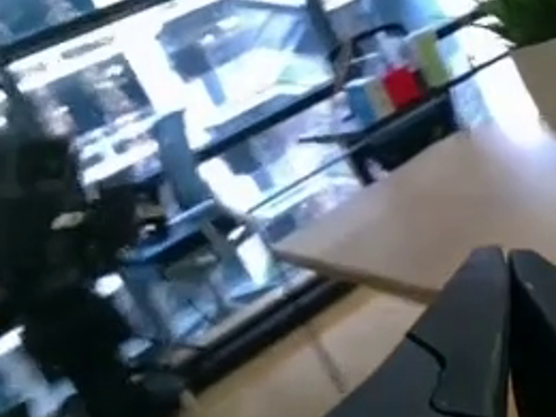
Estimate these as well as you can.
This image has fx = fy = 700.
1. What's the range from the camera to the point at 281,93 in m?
3.90 metres
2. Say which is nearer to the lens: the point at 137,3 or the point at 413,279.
the point at 413,279
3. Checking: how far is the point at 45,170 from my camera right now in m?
0.64 metres
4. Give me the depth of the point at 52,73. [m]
3.66 metres
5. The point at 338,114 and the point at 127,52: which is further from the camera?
the point at 127,52
